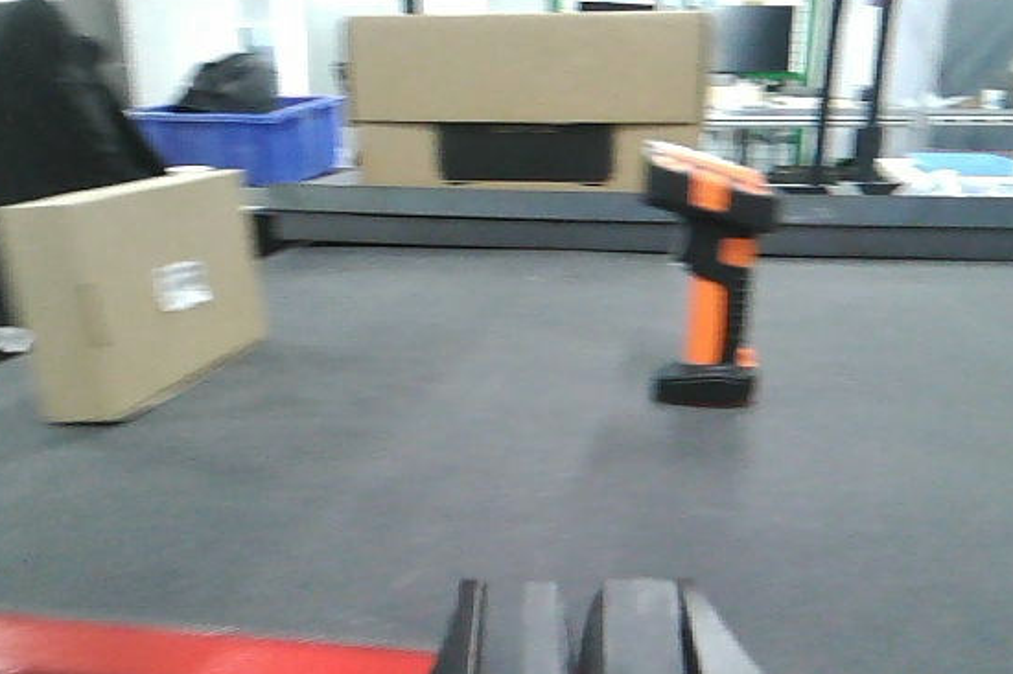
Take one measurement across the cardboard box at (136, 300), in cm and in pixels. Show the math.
Actual size: about 15.9 cm
Opposite edges: (114, 186), (157, 401)
Size in pixels = sqrt((157 - 114)^2 + (401 - 186)^2) = 219 px
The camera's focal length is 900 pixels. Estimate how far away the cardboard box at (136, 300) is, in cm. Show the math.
Depth = focal length * actual size / size in pixels = 900 * 15.9 / 219 = 65.3 cm
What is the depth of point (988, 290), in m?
0.996
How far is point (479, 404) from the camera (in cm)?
67.0
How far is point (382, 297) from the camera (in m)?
0.993
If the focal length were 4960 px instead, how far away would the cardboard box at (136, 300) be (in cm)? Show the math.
Depth = focal length * actual size / size in pixels = 4960 * 15.9 / 219 = 360.1 cm
